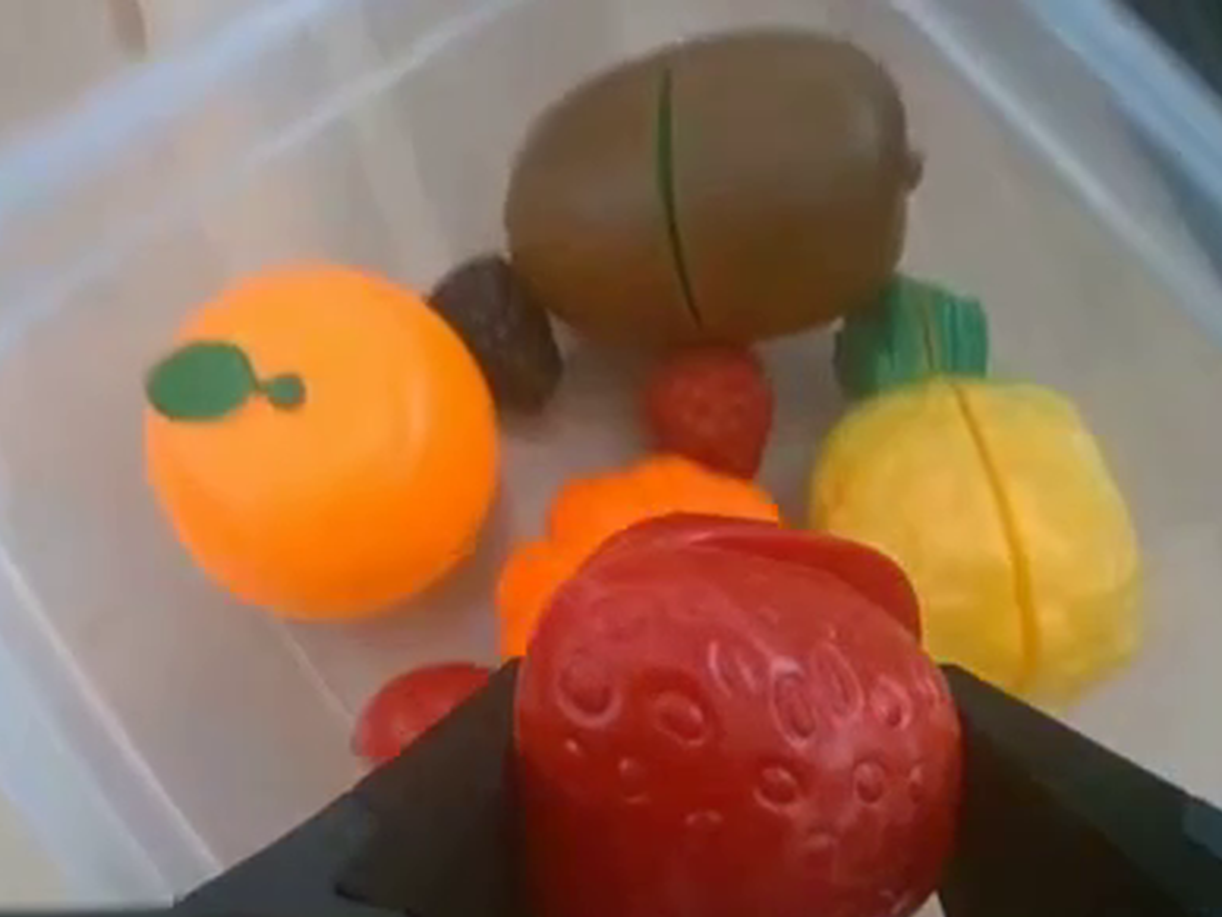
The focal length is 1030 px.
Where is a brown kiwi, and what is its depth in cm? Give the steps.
Location: (713, 178)
Edge pixels: (509, 233), (911, 153)
Span in pixels = sqrt((911 - 509)^2 + (233 - 153)^2) = 410 px
Actual span ≈ 6.4 cm
Distance = focal length * actual span / span in pixels = 1030 * 6.4 / 410 = 16.1 cm
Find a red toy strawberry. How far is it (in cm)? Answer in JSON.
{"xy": [735, 713], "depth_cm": 8.1}
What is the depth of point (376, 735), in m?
0.161
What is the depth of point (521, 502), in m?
0.191
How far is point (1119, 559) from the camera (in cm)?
15.0
